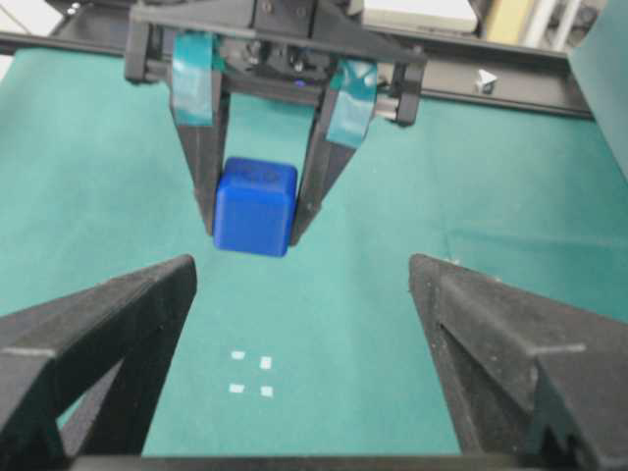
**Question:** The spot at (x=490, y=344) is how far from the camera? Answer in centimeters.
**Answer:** The spot at (x=490, y=344) sits about 10.6 centimeters away.

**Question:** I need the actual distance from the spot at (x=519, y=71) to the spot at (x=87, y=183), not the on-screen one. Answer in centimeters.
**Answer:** I get 56.3 centimeters.

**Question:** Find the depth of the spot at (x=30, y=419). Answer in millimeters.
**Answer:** 83 millimeters or so.

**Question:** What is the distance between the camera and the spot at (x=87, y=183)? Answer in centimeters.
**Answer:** 54.5 centimeters from the camera.

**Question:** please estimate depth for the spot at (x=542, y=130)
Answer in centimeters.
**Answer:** That's 72.7 centimeters.

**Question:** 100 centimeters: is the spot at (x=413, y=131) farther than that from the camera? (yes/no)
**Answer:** no

